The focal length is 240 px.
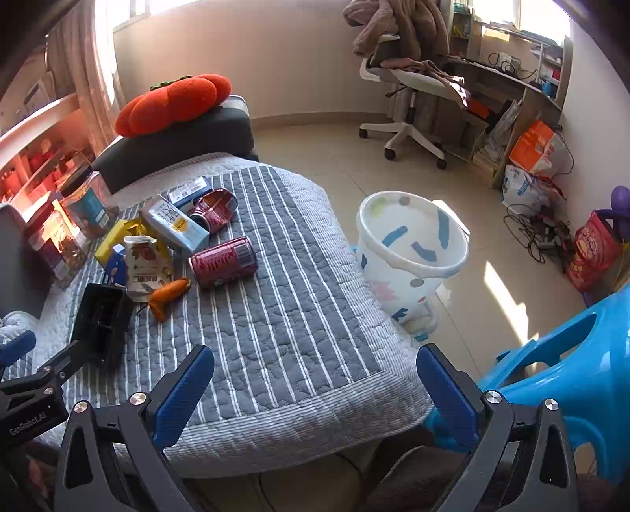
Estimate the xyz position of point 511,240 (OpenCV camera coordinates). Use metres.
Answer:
(0.876, -0.163, 0.819)

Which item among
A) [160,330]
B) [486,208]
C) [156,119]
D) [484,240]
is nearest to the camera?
[160,330]

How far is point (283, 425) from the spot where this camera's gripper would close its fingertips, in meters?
0.154

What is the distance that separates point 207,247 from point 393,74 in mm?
1174

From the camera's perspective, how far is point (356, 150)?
120.1 centimetres

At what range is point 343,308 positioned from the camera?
0.987 ft

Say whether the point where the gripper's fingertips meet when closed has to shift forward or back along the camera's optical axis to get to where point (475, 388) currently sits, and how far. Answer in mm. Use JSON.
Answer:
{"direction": "back", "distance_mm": 61}

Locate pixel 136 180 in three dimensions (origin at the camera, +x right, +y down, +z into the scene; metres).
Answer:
(-0.520, -0.281, 0.521)

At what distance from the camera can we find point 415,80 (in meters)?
0.769

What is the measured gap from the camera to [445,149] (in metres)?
1.336

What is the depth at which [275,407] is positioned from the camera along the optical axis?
0.752ft

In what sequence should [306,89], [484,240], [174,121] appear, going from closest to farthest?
1. [174,121]
2. [484,240]
3. [306,89]

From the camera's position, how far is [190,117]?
479 millimetres

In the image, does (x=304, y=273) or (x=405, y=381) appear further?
(x=304, y=273)

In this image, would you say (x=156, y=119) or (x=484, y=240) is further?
(x=484, y=240)

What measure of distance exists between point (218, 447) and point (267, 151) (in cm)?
132.5

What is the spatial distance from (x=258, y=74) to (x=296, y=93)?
306 millimetres

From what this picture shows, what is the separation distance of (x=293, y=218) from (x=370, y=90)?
1.653m

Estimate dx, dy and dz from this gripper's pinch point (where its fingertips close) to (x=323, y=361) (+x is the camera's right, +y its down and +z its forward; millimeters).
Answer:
(7, 58, 131)

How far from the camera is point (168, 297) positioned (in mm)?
283

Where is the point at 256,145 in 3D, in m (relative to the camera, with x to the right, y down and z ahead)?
(-0.345, -0.761, 1.236)

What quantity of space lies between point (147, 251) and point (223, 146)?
1.416 feet

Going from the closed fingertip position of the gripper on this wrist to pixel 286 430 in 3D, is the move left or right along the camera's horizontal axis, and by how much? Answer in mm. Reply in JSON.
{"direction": "left", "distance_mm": 33}

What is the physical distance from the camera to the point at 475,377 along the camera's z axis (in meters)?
0.490

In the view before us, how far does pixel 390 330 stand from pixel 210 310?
0.231 metres

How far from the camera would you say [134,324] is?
0.274 metres

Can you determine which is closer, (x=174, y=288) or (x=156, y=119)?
(x=174, y=288)
